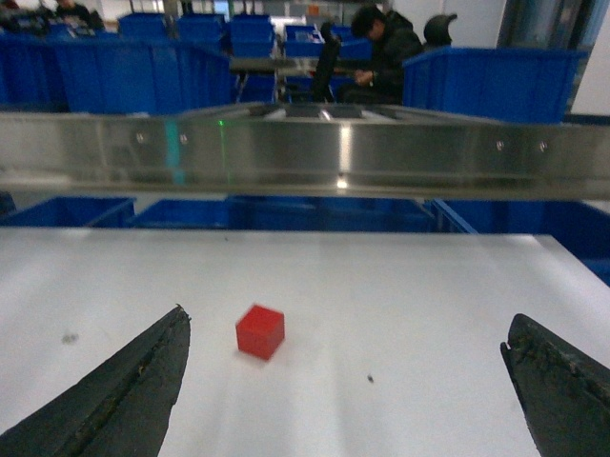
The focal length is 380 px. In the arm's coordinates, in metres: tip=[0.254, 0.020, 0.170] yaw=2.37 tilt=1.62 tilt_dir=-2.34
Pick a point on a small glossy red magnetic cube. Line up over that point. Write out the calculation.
Small glossy red magnetic cube: at (259, 327)
Where the gripper would land: below the picture
Gap right in the picture ≈ -0.062 m
Gap up in the picture ≈ 0.199 m
Picture right, in the arm's axes = (cos(yaw), sin(yaw)) = (cos(2.37), sin(2.37)) = (-0.717, 0.697)
Picture up, in the arm's axes = (-sin(yaw), cos(yaw)) = (-0.697, -0.717)
Move = gap right × picture right + gap up × picture up = -0.062 × (-0.717, 0.697) + 0.199 × (-0.697, -0.717) = (-0.094, -0.186) m
Goal = tip + move = (0.254, 0.020) + (-0.094, -0.186) = (0.160, -0.166) m
Length of the move = √((-0.094)² + (-0.186)²) = 0.208 m
Lined up to begin with (within 0.02 m)? 0.208 ≥ 0.02, so no
